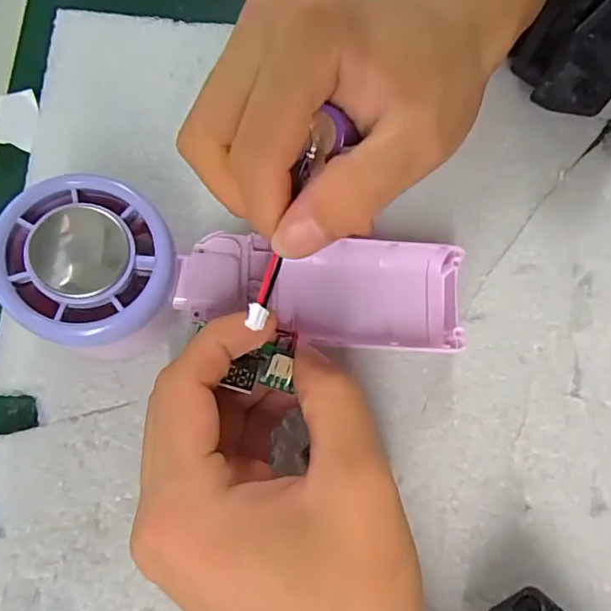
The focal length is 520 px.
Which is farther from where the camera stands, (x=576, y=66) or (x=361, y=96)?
(x=576, y=66)

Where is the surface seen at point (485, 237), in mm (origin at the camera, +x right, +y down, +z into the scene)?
(79, -30, 230)

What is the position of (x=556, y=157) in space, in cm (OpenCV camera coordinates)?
(11.4, -6.7, 24.0)

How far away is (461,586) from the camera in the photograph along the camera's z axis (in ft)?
0.64

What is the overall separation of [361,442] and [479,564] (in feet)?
0.31

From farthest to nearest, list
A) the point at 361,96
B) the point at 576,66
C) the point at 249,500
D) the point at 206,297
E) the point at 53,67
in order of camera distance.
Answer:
1. the point at 53,67
2. the point at 576,66
3. the point at 206,297
4. the point at 361,96
5. the point at 249,500

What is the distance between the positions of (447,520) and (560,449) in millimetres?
53

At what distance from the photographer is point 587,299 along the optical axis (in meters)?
0.22

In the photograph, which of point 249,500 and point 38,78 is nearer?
point 249,500

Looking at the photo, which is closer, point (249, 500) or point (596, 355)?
point (249, 500)

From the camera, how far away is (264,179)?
0.504 ft

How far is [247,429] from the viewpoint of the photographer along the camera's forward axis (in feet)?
0.61

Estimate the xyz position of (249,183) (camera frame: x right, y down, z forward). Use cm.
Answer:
(-1.7, -3.7, 15.7)

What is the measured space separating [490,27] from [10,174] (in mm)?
205

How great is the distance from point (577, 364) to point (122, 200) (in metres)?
0.19

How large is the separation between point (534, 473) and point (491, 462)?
0.056ft

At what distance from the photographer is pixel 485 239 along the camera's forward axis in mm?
229

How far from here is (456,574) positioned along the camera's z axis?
0.20 metres

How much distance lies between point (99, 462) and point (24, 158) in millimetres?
140

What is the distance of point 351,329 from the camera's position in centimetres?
20.8

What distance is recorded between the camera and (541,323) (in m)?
0.22

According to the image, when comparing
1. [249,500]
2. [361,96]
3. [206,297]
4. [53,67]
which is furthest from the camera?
[53,67]

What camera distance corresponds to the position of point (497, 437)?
0.683 feet
